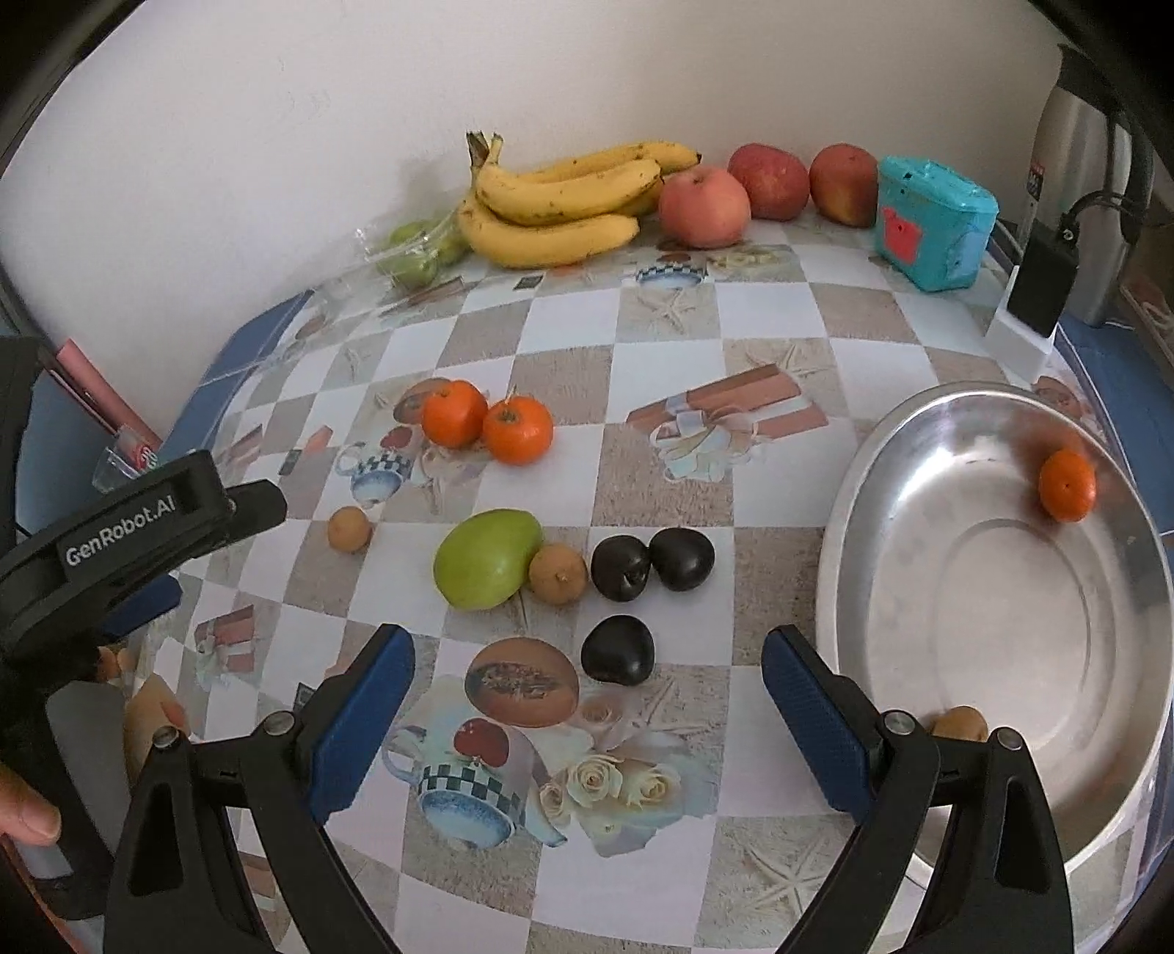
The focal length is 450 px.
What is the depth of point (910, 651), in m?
0.144
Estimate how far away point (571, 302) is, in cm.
30.0
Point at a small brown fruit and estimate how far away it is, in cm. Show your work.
Position in the image: (558, 574)
Edge pixels: (557, 542), (557, 606)
Size in the image = 606 - 542 = 64 px
Physical size ~ 2.7 cm
Distance = focal length * physical size / size in the image = 450 * 2.7 / 64 = 19.0 cm
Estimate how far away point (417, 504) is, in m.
0.250
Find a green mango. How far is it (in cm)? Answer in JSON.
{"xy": [489, 560], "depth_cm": 18.1}
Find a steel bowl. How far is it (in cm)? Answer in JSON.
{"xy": [954, 632], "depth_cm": 14.0}
